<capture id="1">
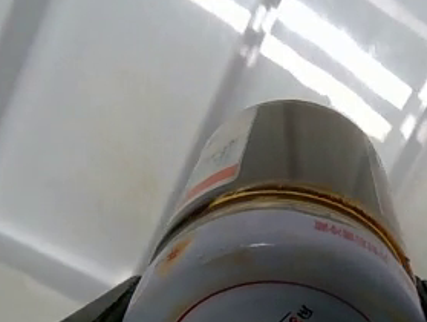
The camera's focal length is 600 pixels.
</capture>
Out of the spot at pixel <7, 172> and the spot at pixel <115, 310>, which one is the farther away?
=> spot at pixel <7, 172>
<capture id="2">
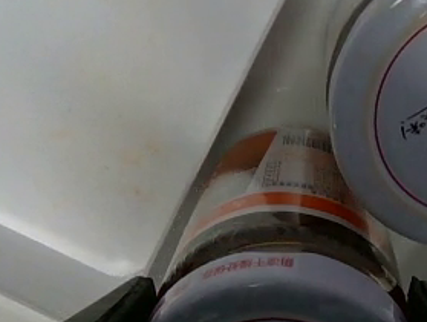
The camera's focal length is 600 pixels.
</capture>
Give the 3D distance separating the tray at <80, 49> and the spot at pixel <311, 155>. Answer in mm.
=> 96
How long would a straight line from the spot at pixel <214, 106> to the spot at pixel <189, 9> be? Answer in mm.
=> 34
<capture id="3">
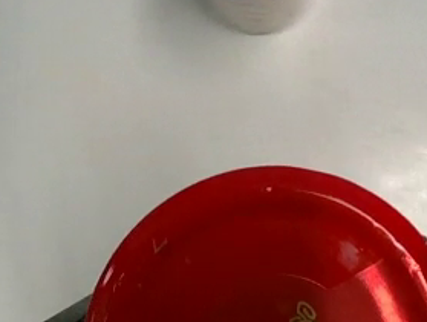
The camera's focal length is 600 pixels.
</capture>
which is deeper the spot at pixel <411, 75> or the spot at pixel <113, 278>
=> spot at pixel <411, 75>
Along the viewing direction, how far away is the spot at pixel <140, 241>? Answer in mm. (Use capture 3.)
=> 102
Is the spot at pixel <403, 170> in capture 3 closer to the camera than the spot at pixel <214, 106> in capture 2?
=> No
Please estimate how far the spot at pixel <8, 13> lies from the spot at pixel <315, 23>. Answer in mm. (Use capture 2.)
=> 104
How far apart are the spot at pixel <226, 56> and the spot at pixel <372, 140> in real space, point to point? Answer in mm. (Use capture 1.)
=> 86
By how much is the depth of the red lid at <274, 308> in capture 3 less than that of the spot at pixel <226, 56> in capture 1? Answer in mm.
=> 218
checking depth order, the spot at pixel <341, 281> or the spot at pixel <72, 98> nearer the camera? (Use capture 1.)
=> spot at pixel <341, 281>
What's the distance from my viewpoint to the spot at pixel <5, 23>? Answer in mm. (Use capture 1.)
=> 329
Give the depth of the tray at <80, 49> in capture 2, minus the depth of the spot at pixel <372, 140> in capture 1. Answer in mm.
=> -85
